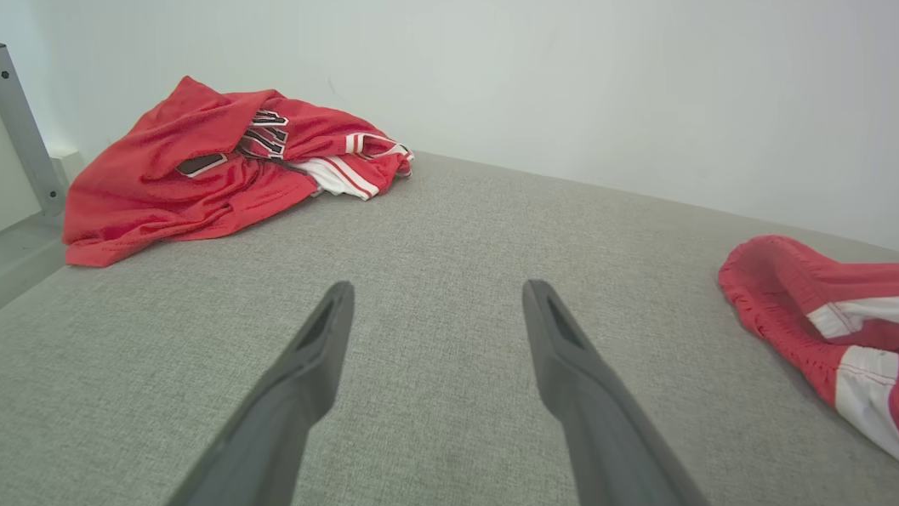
In camera coordinates, the garment at <223, 156> has a depth of 33.4 centimeters.
The actual length of the garment at <223, 156> is close to 24.5 centimeters.
